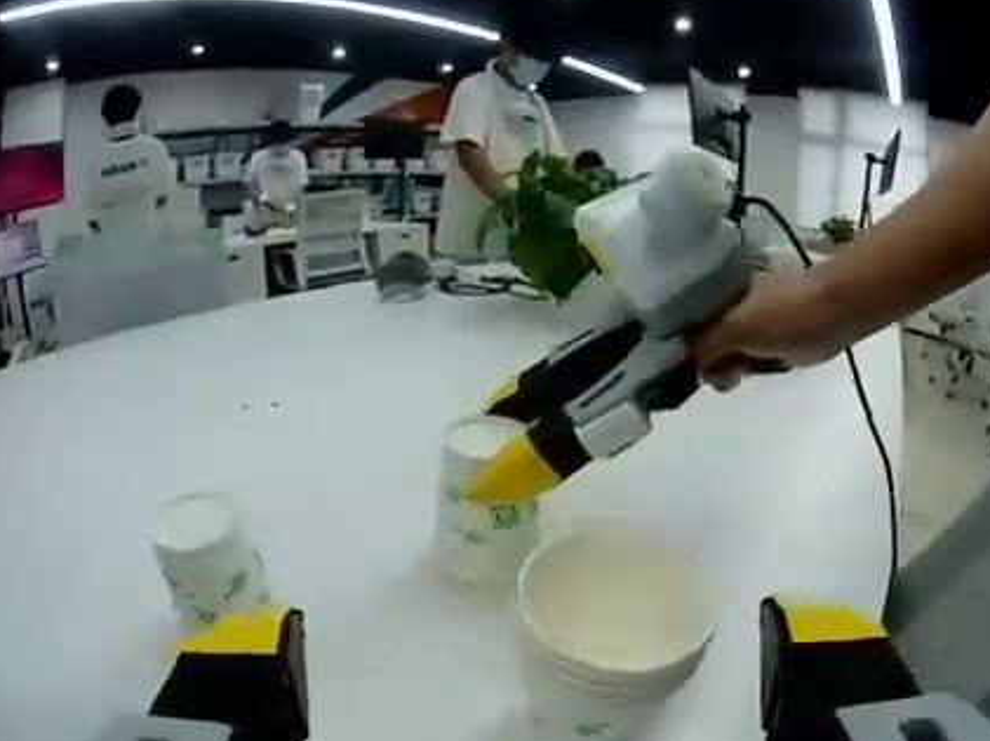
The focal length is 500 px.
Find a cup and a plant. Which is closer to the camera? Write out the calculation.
Cup: at (210, 565), depth ≈ 19.4 cm
Plant: at (532, 215), depth ≈ 78.2 cm
Compare the depths: 19.4 < 78.2
Closer to the camera: cup
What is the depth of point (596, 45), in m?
4.596
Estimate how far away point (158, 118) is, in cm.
339.7
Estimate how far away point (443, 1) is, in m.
3.497
